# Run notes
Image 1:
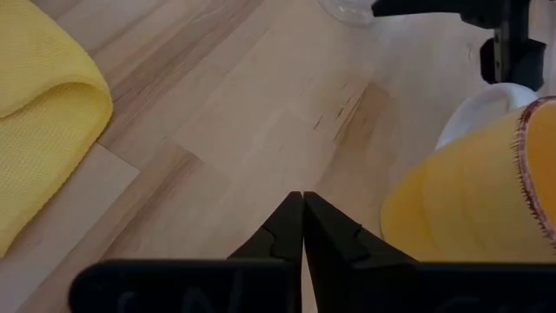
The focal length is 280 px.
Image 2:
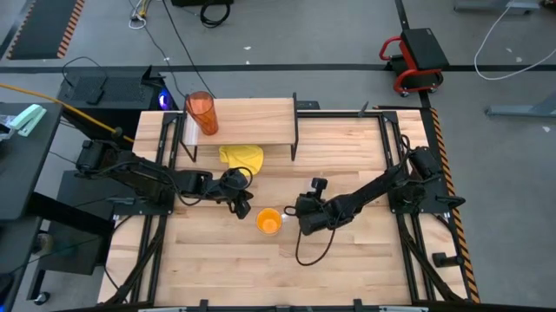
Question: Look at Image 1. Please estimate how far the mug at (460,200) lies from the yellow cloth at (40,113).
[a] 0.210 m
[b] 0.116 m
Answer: a

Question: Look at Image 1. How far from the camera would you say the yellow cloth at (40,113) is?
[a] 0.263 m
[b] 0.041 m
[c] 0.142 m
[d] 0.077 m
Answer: c

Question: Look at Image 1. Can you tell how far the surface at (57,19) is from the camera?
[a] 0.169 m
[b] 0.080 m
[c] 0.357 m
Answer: a

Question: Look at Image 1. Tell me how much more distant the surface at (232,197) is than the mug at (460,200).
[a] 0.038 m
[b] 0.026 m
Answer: a

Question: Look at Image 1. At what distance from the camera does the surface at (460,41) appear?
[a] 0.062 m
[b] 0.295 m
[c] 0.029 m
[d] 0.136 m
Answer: b

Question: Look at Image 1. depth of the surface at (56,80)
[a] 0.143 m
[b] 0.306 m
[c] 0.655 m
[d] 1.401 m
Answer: a

